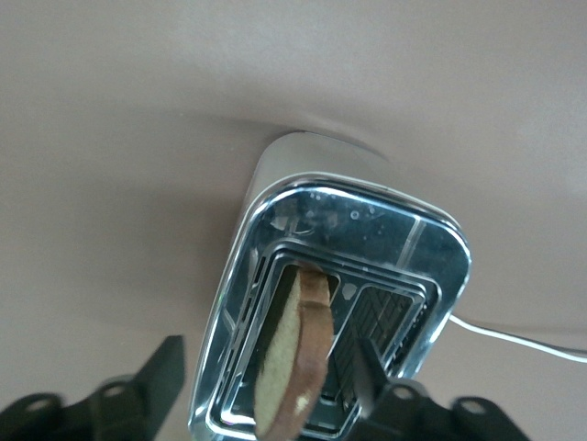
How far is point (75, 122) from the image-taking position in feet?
1.15

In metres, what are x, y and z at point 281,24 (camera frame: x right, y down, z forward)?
(-0.014, -0.182, 0.326)

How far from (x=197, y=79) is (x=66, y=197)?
193 millimetres

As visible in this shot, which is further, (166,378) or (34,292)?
(34,292)

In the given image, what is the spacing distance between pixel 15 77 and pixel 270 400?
37.1cm

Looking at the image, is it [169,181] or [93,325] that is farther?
[93,325]

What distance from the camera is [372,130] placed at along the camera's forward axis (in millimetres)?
366

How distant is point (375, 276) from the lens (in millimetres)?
220

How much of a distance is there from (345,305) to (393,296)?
4.3 centimetres

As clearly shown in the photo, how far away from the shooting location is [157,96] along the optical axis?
34.5 cm

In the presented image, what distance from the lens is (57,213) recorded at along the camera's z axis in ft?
1.27

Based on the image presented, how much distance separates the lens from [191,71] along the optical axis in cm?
33.8

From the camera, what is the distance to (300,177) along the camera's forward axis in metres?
0.21

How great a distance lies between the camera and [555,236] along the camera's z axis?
42.3 cm

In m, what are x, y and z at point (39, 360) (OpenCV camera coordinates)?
(-0.339, 0.183, 0.465)

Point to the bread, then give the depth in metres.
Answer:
(296, 359), 0.176 metres

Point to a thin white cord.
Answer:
(518, 340)

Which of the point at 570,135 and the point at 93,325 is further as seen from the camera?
the point at 93,325

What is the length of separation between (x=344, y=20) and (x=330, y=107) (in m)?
0.08
